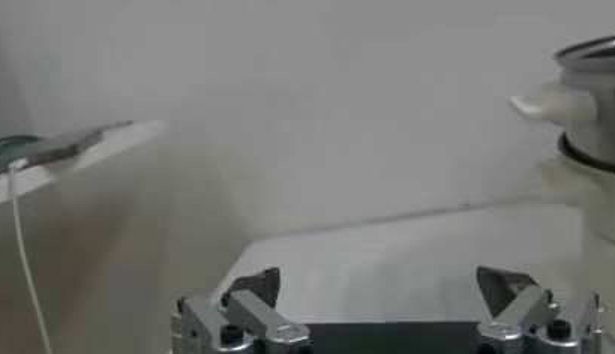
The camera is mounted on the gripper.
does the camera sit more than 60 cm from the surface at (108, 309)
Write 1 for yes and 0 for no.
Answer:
1
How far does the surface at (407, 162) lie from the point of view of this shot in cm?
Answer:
around 69.8 cm
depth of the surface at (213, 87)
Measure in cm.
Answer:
around 72.5 cm
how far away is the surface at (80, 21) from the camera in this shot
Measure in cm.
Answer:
around 73.9 cm
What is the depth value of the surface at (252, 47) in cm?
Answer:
around 69.7 cm
